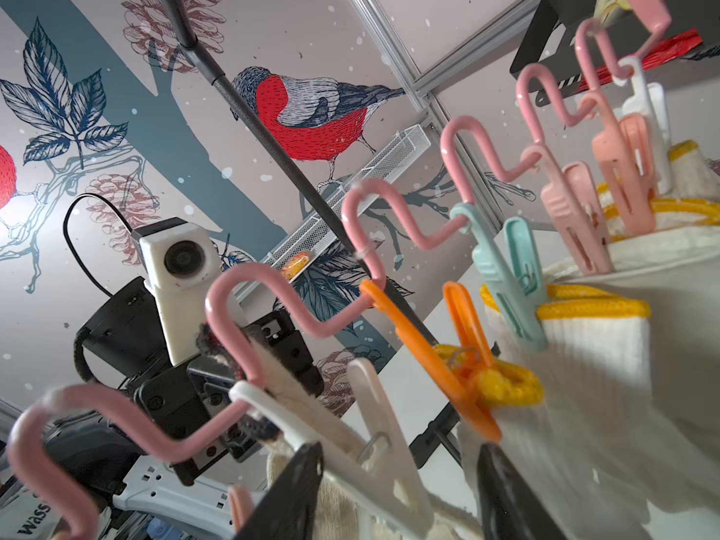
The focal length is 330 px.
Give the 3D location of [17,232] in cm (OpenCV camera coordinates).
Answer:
(-59.4, -6.1, 64.4)

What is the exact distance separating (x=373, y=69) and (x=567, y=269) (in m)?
0.765

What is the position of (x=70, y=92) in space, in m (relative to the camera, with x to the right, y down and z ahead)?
(-0.504, -0.292, 0.635)

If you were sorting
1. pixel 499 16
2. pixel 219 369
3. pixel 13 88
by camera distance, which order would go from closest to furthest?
1. pixel 219 369
2. pixel 499 16
3. pixel 13 88

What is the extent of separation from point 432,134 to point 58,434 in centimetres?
84.4

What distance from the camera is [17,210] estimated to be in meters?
0.639

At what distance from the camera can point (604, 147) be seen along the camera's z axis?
160 millimetres

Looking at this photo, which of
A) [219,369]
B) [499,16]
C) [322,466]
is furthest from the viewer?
[499,16]

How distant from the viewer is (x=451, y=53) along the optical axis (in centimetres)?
64.3

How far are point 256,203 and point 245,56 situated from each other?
27.7cm

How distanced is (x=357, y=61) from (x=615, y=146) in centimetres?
73.6

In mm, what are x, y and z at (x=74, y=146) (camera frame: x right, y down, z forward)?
(-507, -207, 648)

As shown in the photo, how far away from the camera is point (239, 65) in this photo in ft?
2.302

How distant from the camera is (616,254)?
0.147 meters

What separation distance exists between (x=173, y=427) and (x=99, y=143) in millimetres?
657

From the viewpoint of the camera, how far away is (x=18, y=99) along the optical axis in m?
0.618

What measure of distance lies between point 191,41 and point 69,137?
463 mm

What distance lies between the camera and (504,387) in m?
0.113

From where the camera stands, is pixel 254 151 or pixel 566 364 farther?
pixel 254 151

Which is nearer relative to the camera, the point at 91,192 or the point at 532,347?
the point at 532,347

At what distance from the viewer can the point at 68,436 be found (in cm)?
41.4

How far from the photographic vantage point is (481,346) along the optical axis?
12.3 centimetres

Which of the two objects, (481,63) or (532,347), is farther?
(481,63)
